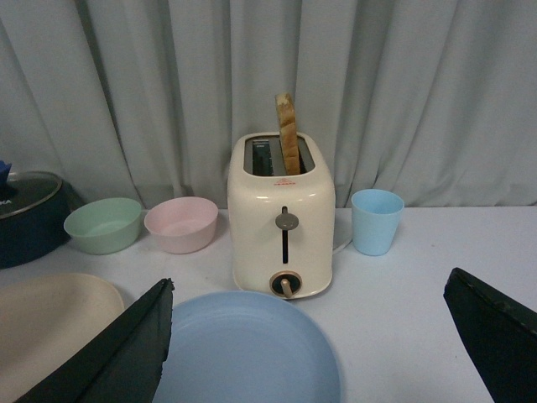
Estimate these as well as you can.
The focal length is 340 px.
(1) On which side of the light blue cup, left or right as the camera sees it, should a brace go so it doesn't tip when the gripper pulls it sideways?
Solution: Left.
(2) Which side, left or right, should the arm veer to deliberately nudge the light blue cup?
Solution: Right.
